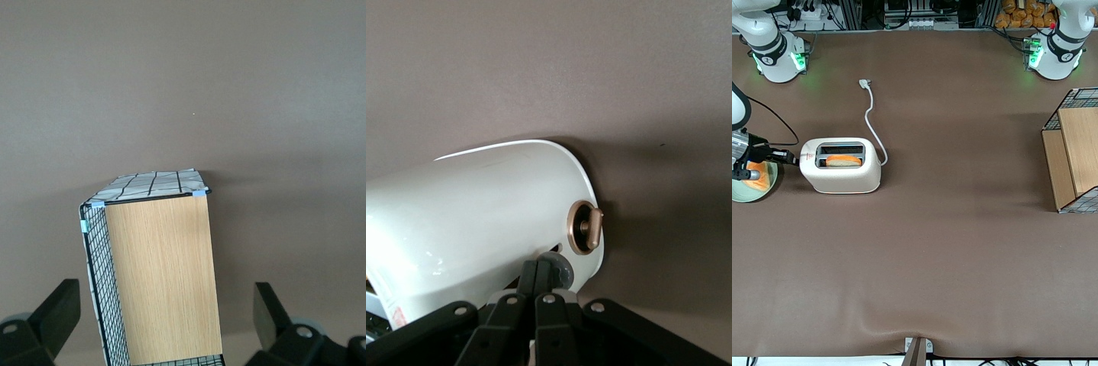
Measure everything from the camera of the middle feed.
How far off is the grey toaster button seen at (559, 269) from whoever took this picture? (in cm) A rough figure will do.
16 cm.
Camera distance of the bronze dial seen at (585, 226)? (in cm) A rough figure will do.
21 cm.
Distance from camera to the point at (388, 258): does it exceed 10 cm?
Yes.
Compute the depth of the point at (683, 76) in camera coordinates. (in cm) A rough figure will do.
18 cm.
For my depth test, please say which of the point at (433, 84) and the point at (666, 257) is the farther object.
The point at (433, 84).
